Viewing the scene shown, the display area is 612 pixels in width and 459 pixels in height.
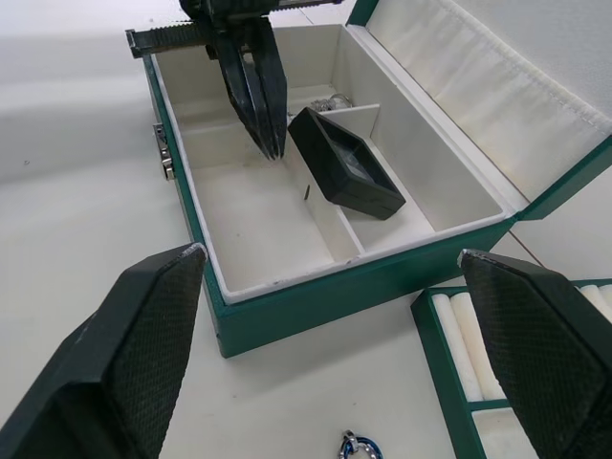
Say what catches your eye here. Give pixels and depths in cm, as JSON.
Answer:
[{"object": "case", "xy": [346, 171], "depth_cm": 21.8}]

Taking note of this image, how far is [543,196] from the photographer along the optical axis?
201 millimetres

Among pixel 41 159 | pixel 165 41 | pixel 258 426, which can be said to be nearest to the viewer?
pixel 258 426

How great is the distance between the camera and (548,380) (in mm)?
69

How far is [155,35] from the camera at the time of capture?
214 millimetres

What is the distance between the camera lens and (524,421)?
76 millimetres

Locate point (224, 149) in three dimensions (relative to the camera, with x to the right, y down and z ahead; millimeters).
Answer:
(-58, -56, 268)

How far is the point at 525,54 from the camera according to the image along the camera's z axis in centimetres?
21.8

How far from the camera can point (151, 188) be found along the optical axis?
0.26 meters

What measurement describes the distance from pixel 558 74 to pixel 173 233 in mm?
245

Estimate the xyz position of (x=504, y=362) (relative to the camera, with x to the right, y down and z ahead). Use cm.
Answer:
(4.4, 3.0, 8.3)

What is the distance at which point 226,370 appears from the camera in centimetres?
20.0

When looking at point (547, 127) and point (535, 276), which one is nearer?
point (535, 276)

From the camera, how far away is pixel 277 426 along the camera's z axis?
0.620 ft

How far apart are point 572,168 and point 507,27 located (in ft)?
0.33

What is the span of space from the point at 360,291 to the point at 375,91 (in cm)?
17.4

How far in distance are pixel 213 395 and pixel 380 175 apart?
0.18 m
